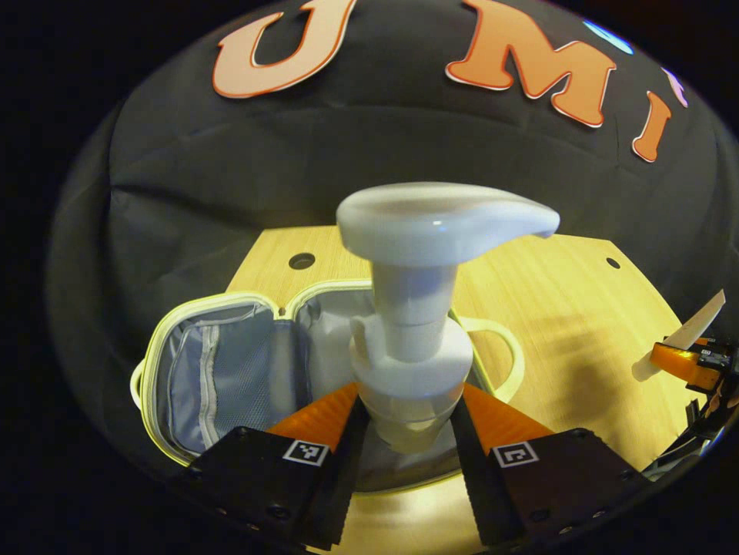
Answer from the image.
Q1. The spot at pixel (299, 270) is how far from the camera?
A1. 50.5cm.

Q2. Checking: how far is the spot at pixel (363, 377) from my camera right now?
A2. 9.1cm.

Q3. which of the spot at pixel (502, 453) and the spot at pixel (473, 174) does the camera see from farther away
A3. The spot at pixel (473, 174).

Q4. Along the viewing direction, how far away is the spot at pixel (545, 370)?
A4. 29.8cm.

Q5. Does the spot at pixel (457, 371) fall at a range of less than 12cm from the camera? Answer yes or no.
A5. Yes.

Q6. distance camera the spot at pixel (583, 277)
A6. 45.9cm.

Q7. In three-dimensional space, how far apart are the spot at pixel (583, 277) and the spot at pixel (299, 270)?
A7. 69.4cm.

